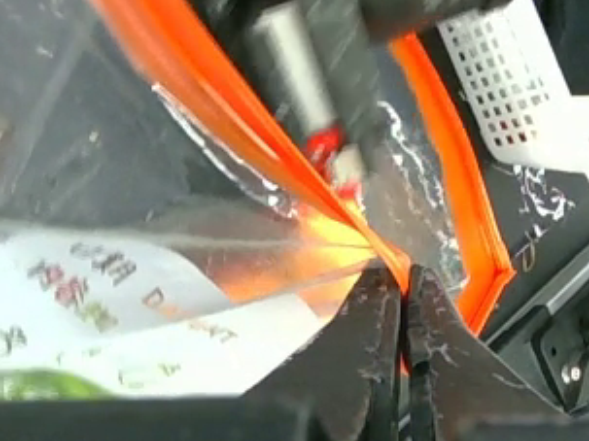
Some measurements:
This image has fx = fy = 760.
Q1. From the camera, how far is pixel (362,309), in centimetres?
A1. 11.6 centimeters

Q2. From the camera, how far is pixel (222,6), in centimetres?
A2. 15.7 centimeters

Q3. From the camera, how far is pixel (290,373), in centimetres?
A3. 9.1 centimeters

Q4. From the camera, how far is pixel (290,154), in centimetres?
A4. 16.6 centimeters

Q5. From the camera, how far is pixel (333,105), in centimetres?
A5. 16.0 centimeters

